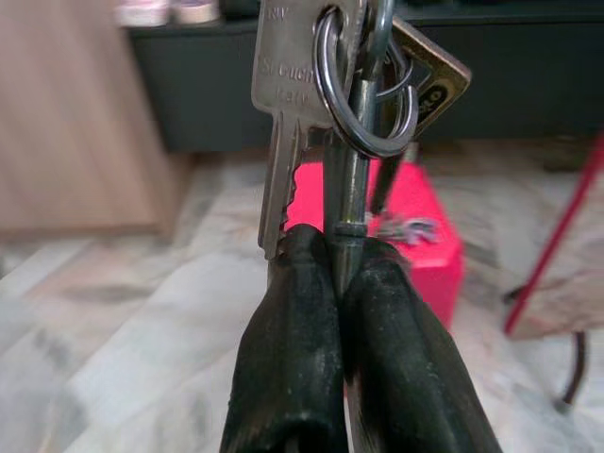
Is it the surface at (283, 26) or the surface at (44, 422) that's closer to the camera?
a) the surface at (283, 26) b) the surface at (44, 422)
a
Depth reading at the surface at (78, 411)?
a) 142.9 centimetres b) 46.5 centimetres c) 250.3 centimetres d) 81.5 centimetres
d
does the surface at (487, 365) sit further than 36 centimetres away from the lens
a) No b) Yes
b
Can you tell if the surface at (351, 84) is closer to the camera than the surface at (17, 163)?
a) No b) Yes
b
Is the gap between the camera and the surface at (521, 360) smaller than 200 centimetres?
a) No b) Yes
b
